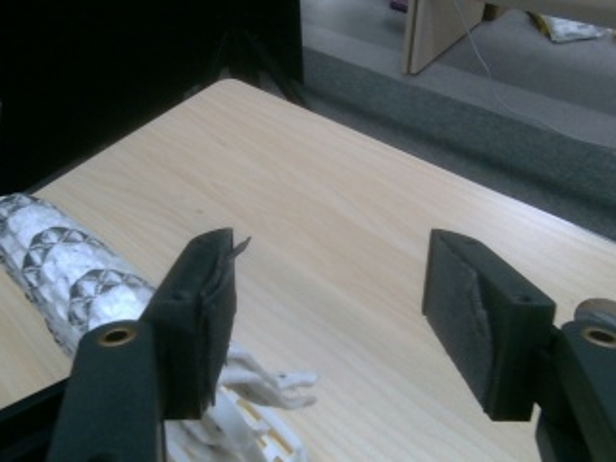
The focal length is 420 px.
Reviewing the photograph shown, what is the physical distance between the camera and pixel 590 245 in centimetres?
37.6

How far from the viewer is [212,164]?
0.48 m

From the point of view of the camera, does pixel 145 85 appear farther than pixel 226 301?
Yes

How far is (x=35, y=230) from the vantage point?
165 mm

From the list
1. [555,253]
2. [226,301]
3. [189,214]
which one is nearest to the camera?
[226,301]

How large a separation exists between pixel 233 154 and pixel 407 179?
0.657 ft

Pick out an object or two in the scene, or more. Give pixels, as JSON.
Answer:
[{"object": "white slotted basket", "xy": [256, 426]}]

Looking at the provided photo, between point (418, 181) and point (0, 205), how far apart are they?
36.6 centimetres

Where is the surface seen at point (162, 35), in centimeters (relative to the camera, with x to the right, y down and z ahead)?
(-44.7, -60.0, 126.1)

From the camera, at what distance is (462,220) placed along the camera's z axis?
404mm

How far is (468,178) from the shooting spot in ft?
4.39

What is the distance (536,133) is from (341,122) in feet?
2.17

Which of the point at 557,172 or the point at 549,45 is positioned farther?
the point at 549,45

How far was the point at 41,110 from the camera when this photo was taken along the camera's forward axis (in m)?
1.11

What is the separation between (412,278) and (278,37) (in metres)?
1.25

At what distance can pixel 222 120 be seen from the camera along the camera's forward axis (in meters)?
0.54

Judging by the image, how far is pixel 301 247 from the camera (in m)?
0.40

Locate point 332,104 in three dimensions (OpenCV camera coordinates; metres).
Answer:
(0.091, -0.490, 1.630)
